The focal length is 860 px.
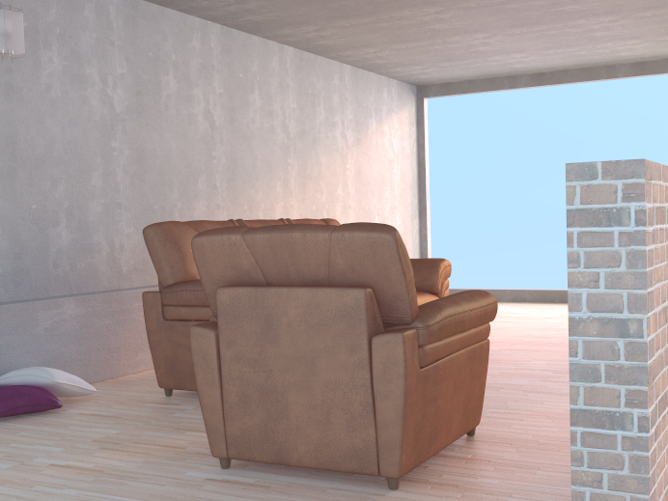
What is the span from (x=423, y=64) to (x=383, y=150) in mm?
1055

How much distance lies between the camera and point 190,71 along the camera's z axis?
6323 millimetres

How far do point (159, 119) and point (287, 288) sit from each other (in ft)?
11.1

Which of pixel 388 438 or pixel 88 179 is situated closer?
pixel 388 438

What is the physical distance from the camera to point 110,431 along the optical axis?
3.96 meters

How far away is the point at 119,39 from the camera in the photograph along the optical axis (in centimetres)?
569

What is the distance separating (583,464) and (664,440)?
31 cm

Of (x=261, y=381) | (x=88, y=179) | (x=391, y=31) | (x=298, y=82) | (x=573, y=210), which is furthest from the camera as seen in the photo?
(x=298, y=82)

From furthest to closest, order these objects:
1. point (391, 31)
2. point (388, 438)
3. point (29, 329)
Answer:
point (391, 31) → point (29, 329) → point (388, 438)

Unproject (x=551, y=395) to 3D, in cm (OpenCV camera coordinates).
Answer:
(113, 75, 437)

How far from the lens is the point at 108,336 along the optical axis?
533 centimetres

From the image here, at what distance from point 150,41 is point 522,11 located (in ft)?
8.96

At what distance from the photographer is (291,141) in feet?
24.6

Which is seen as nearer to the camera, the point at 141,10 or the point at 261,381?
the point at 261,381

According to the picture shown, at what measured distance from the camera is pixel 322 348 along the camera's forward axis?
116 inches

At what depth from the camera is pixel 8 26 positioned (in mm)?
4718

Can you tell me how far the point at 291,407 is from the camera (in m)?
3.03

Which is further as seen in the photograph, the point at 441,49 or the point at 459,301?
the point at 441,49

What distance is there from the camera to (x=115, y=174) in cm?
564

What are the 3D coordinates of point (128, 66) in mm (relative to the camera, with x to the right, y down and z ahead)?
(-1358, -1223, 5768)

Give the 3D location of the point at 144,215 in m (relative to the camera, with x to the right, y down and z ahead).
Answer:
(-1.28, -0.23, 5.88)

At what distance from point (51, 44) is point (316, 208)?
3.17 metres

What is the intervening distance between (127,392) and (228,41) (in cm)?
306
